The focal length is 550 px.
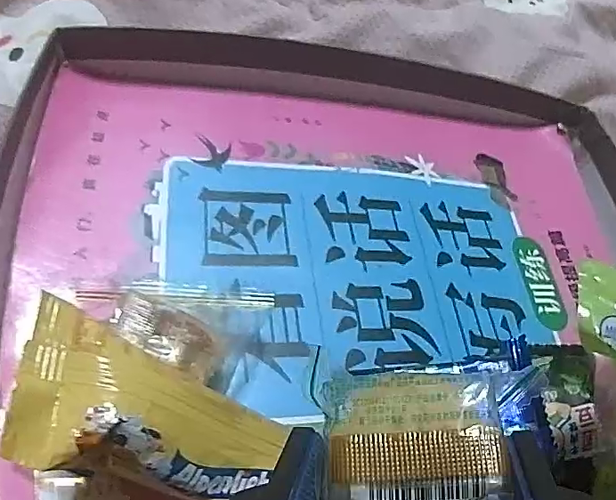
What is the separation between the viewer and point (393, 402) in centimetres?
11.1

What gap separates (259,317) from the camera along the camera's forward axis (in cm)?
19.7

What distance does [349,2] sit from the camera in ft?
1.061

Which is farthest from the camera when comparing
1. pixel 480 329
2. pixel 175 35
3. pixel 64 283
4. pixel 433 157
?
pixel 433 157

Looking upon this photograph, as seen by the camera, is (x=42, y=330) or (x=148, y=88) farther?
(x=148, y=88)

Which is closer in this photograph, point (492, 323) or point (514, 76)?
point (492, 323)

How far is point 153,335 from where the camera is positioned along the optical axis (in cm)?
15.3

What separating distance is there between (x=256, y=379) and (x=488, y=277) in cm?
11.5

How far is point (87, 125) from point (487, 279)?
19.0 cm

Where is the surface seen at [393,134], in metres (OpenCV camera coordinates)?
(0.042, -0.059, 0.273)

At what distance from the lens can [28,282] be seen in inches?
7.06

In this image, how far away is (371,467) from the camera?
0.103m

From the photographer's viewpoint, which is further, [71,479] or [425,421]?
[71,479]

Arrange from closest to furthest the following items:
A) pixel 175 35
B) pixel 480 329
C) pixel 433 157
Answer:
pixel 480 329, pixel 175 35, pixel 433 157

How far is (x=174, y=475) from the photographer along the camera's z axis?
0.380 ft

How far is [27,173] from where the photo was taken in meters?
0.199

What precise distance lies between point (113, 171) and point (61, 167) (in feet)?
0.073

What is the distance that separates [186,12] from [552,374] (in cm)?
25.8

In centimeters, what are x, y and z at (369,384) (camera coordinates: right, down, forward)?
(1.3, 3.0, 11.8)

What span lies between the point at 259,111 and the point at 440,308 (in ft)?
0.410

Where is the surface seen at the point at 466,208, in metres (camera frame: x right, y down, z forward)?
(0.075, -0.021, 0.256)

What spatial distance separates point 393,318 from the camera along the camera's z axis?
8.24 inches

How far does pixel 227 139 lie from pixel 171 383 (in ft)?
0.467
